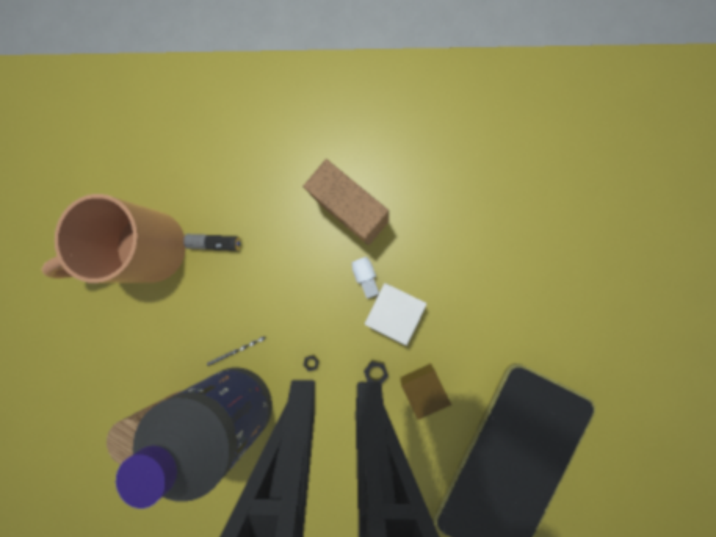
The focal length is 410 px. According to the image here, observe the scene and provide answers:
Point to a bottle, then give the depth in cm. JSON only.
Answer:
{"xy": [195, 439], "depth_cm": 25.8}

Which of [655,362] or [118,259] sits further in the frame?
[118,259]

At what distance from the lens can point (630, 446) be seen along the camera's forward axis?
35.1 centimetres

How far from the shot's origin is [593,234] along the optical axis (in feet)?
1.179

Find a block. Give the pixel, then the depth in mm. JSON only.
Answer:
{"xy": [425, 392], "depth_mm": 335}

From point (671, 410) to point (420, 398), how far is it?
0.208 meters

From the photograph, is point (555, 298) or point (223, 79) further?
point (223, 79)

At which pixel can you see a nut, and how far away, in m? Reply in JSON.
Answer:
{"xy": [306, 364], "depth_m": 0.368}

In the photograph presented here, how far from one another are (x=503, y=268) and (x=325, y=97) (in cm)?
22.6

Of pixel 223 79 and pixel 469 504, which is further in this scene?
pixel 223 79

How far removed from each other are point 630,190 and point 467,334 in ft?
0.607

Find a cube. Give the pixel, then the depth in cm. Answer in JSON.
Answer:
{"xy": [395, 313], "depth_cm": 33.3}

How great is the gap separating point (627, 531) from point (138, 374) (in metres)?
0.447

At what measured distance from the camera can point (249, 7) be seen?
121.0 cm

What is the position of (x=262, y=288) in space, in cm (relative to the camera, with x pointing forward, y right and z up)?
(37.9, -9.0, -1.9)

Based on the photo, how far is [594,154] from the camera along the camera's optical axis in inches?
14.23

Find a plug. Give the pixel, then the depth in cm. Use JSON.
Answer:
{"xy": [365, 276], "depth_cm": 35.8}

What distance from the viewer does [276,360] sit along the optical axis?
1.234 feet

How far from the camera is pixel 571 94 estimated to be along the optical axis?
36.5cm

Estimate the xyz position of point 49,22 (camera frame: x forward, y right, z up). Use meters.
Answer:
(1.259, -0.989, 0.788)

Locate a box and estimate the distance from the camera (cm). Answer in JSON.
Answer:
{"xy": [347, 201], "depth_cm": 31.2}

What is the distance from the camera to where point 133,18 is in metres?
1.237

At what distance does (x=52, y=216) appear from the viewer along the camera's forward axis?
398 mm
